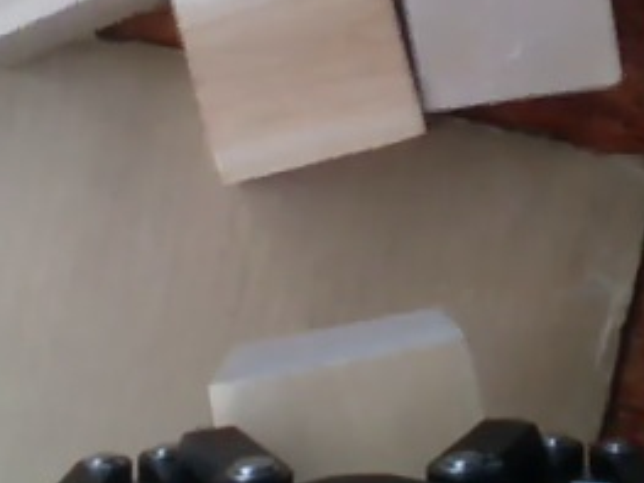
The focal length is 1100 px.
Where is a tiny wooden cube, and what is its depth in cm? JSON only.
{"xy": [287, 23], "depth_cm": 31.5}
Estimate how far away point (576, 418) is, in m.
0.389
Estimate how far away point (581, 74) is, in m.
0.323
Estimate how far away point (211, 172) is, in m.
0.374
